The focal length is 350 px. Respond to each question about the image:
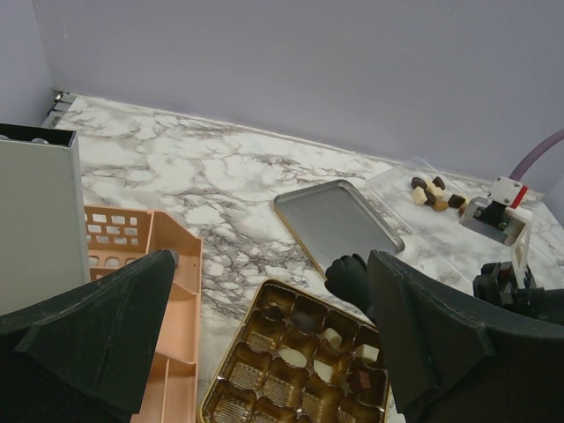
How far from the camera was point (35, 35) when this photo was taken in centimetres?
57.1

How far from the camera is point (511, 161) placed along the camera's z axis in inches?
32.91

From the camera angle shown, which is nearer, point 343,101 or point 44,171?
point 44,171

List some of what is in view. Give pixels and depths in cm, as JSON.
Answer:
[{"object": "tray", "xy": [233, 349], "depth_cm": 36.7}]

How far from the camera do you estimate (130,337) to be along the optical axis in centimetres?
10.7

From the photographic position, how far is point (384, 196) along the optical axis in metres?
0.707

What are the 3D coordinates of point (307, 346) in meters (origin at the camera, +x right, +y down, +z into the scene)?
(0.028, 0.156, 0.411)

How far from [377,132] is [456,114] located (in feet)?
0.556

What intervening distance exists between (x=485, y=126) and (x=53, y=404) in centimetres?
87.9

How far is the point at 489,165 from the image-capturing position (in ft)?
2.765

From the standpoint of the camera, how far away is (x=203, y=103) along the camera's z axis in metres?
0.694

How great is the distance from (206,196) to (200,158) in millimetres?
97

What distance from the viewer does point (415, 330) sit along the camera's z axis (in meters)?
0.096

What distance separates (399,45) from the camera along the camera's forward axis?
62.3 cm

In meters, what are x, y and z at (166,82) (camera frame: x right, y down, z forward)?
(-0.226, -0.256, 0.659)

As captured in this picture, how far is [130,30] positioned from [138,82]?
3.73 inches

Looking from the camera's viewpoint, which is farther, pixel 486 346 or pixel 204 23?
pixel 204 23

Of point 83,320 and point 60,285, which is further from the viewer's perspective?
point 60,285
